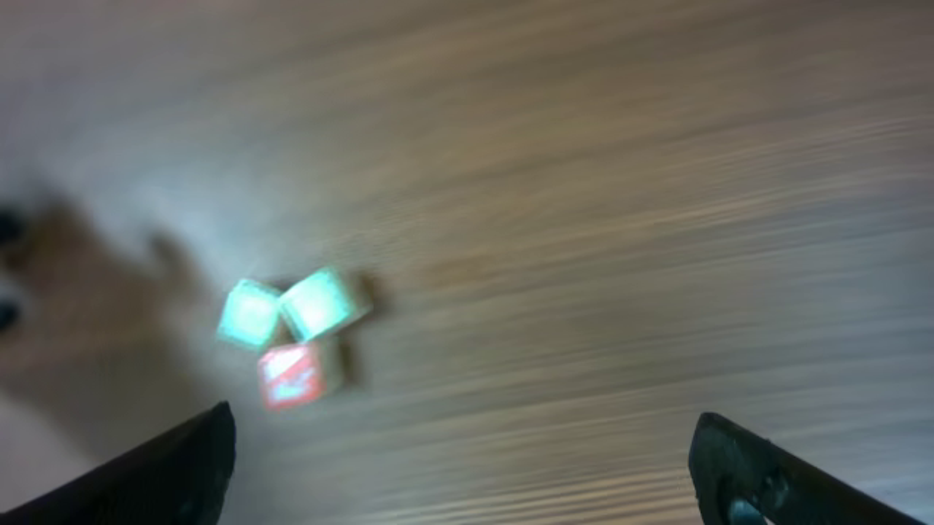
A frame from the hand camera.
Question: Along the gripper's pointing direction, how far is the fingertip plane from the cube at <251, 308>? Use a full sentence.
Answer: The gripper's remaining advance to be level with the cube at <251, 308> is 151 millimeters.

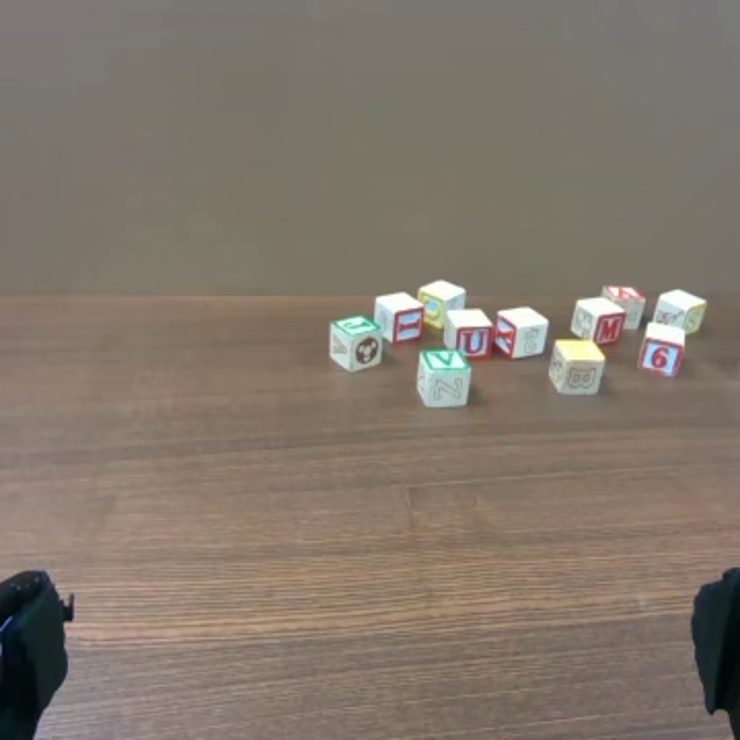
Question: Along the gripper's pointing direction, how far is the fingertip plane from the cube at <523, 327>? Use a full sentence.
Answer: The gripper's remaining advance to be level with the cube at <523, 327> is 418 millimeters.

